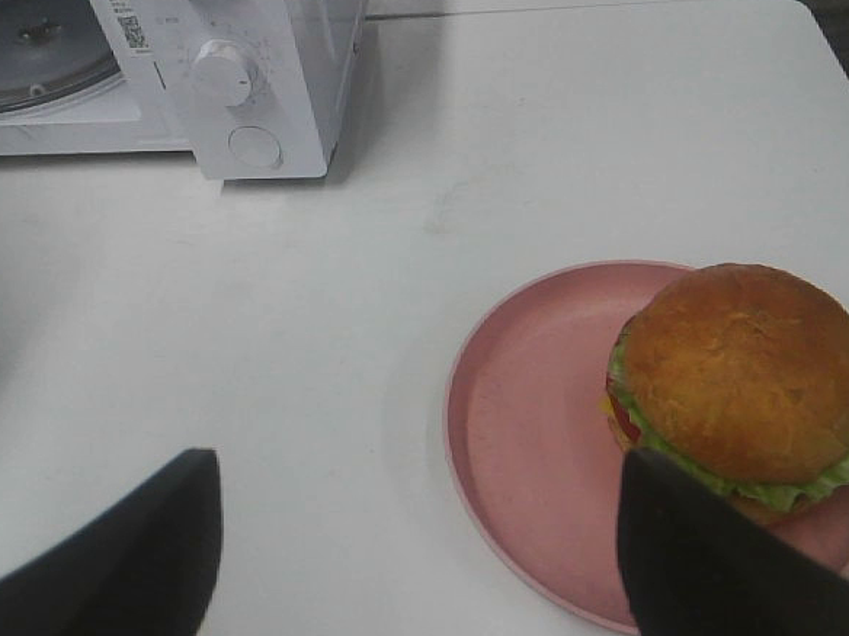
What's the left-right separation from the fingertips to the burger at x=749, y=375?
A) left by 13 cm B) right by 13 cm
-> B
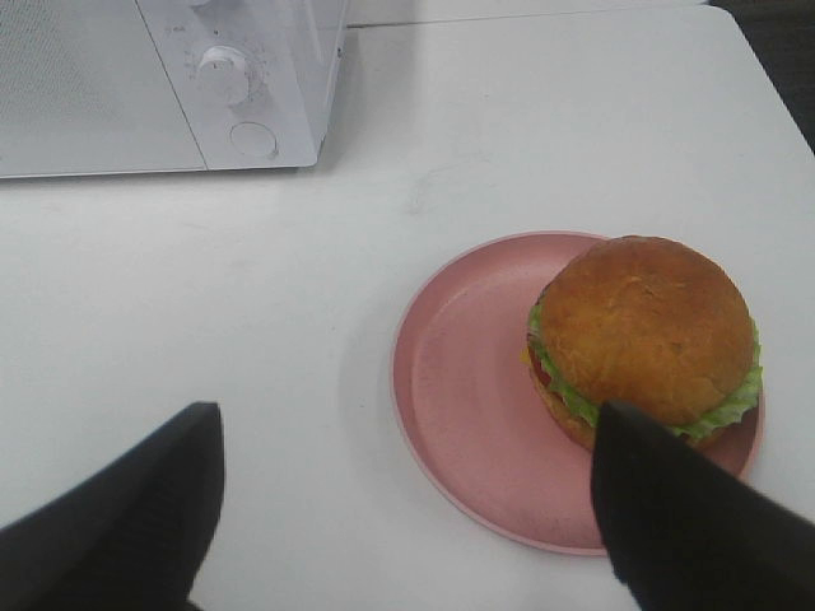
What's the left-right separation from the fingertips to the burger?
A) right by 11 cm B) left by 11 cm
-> A
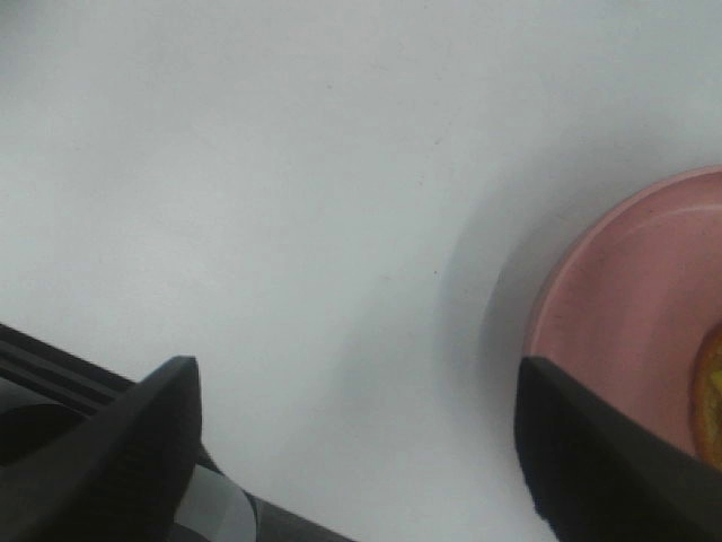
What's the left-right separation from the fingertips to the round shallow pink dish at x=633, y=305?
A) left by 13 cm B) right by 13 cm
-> B
